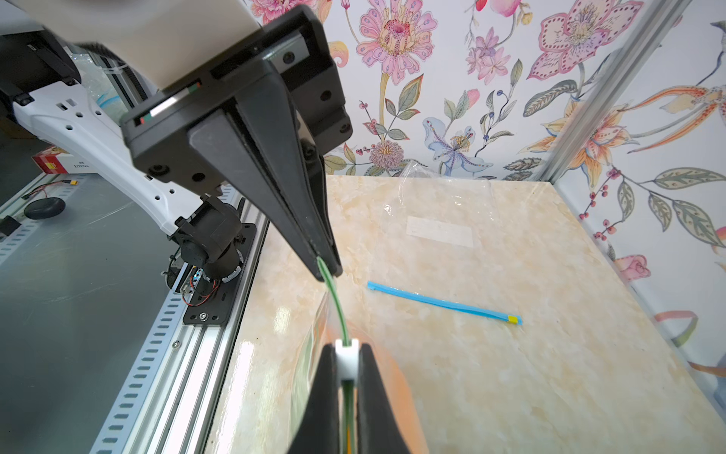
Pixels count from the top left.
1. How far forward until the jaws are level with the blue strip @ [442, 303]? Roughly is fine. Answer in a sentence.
The gripper's remaining advance to be level with the blue strip @ [442, 303] is 11 inches.
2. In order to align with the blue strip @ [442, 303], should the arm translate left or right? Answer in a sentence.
Horizontally, the blue strip @ [442, 303] is offset from the gripper to the right.
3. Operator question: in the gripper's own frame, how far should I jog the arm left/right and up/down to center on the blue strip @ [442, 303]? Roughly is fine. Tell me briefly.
You'd move 6 inches right and 9 inches down.
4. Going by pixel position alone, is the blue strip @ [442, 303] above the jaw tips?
Yes.
